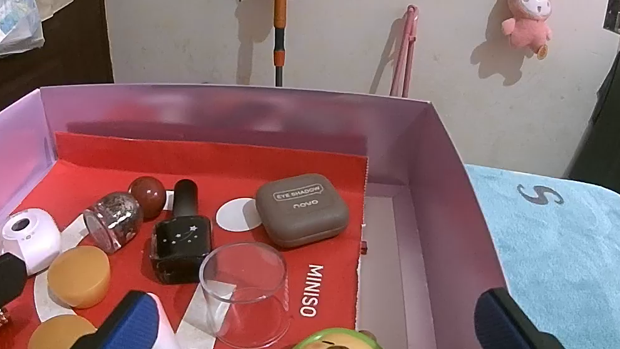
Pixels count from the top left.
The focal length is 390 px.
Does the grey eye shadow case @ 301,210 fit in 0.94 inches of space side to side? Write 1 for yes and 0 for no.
0
